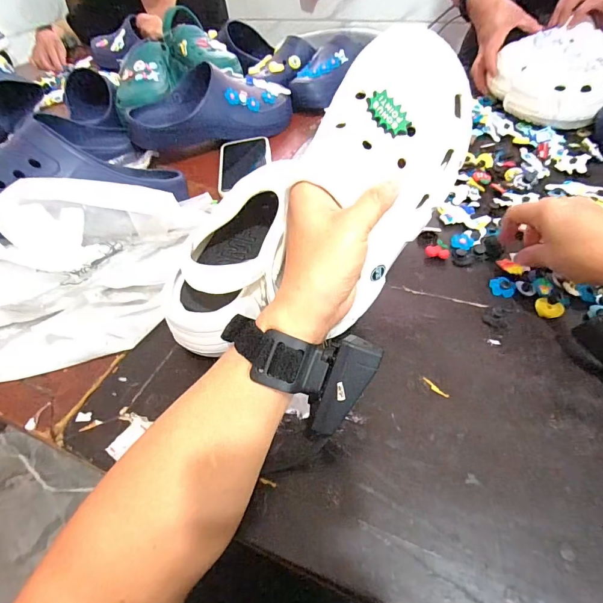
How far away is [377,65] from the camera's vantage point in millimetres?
267

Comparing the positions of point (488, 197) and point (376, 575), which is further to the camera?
point (488, 197)

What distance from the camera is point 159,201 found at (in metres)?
0.441

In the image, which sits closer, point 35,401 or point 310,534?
point 310,534

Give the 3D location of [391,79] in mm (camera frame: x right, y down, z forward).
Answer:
(63, -156, 266)

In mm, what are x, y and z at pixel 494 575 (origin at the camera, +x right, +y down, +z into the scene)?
(124, 176, 243)

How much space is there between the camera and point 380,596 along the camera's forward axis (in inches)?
9.52

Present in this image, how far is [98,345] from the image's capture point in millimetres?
378

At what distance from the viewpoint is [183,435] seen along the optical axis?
0.240 meters

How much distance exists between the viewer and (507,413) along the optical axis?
1.017ft

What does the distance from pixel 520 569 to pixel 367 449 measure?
0.119 metres

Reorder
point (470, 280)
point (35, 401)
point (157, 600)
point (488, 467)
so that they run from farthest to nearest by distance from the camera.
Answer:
point (470, 280)
point (35, 401)
point (488, 467)
point (157, 600)

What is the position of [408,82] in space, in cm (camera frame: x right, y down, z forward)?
(7.5, -15.4, 26.7)

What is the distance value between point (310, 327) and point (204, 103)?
1.690 ft

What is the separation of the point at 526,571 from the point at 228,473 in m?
0.202

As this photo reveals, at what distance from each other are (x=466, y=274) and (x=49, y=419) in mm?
446

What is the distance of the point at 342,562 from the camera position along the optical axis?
0.254m

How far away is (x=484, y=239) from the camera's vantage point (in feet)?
1.441

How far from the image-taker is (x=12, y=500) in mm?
1134

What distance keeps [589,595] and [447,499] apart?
0.091 meters

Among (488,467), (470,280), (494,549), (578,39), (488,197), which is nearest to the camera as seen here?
(494,549)

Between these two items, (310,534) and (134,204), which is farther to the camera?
(134,204)

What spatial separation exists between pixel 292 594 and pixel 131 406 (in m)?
0.236
